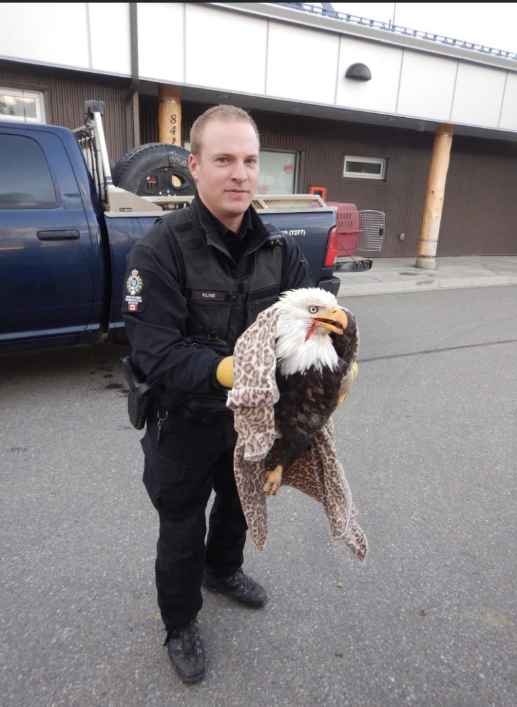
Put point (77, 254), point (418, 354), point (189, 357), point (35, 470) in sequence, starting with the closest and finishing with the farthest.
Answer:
point (189, 357) < point (35, 470) < point (77, 254) < point (418, 354)

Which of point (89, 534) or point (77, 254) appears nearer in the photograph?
point (89, 534)

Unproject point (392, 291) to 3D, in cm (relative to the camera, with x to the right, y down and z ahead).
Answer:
(263, -121, 1018)

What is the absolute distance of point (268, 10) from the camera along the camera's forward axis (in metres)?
9.05

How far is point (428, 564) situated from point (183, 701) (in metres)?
1.41

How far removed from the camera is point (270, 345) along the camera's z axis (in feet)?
4.94

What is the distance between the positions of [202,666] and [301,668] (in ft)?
1.34

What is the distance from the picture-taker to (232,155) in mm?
1689

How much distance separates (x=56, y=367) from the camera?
5227 millimetres

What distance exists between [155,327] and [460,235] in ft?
53.1

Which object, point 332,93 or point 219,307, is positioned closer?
point 219,307

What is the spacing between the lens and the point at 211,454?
1.98m

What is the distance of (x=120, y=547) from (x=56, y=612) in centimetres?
46

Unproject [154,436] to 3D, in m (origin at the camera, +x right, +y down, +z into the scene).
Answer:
(-0.40, 0.32, 1.97)

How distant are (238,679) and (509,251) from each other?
713 inches

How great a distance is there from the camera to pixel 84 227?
169 inches

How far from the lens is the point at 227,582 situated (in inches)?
96.2

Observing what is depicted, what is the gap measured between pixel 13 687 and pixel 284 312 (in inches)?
69.8

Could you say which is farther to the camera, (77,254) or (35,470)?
(77,254)

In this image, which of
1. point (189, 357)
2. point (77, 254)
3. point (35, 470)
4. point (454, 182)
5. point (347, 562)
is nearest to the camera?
point (189, 357)

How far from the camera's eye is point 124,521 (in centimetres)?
292

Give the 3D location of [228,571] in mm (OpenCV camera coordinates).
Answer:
(-141, 1025, 2432)

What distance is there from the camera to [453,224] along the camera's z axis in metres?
15.7
